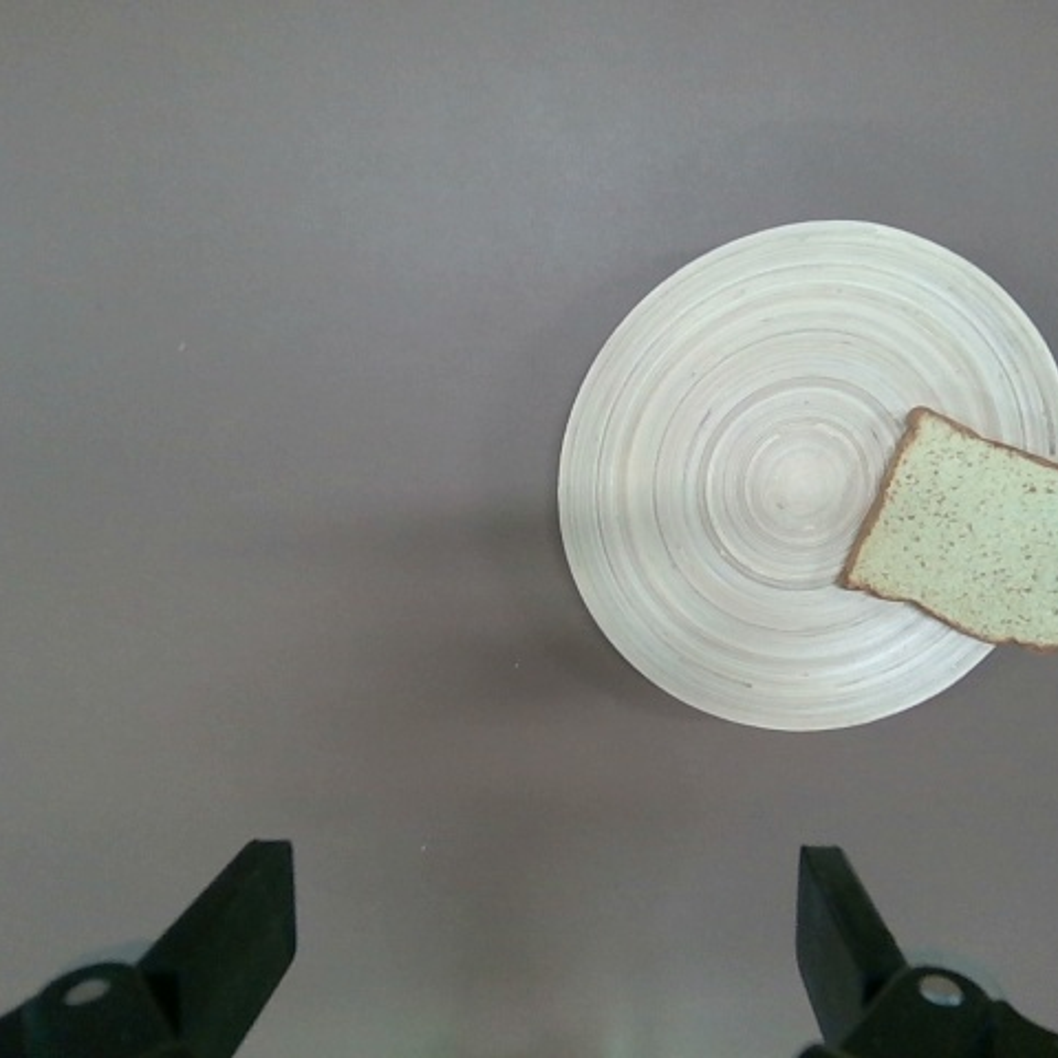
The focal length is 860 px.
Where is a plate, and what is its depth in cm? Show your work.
Pixel: (737, 424)
Endpoints: (703, 710), (907, 234)
Size in pixels = sqrt((907 - 703)^2 + (710 - 234)^2) = 518 px
True size ≈ 30.0 cm
Distance = focal length * true size / size in pixels = 860 * 30.0 / 518 = 49.8 cm
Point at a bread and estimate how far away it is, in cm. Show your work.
Pixel: (986, 534)
Endpoints: (959, 628), (1034, 456)
Size in pixels = sqrt((1034 - 959)^2 + (628 - 456)^2) = 188 px
True size ≈ 10.7 cm
Distance = focal length * true size / size in pixels = 860 * 10.7 / 188 = 48.9 cm
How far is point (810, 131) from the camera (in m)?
0.483
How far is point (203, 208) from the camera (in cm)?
48.6
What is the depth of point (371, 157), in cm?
48.1
